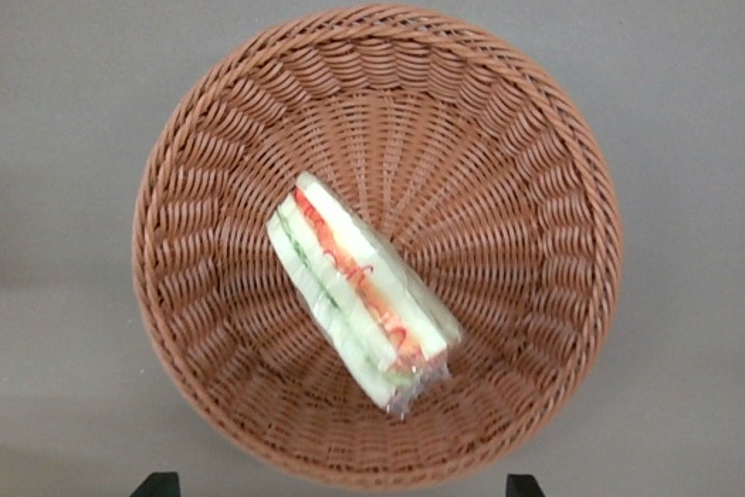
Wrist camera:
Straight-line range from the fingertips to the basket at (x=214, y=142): 9.6 inches.
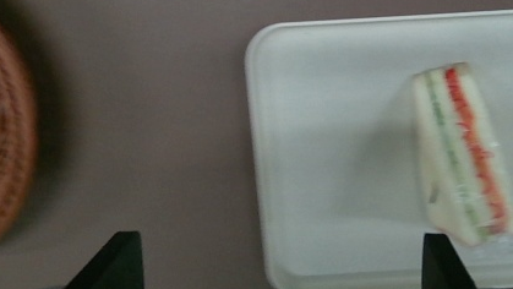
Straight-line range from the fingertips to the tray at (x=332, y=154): 10.5 inches.
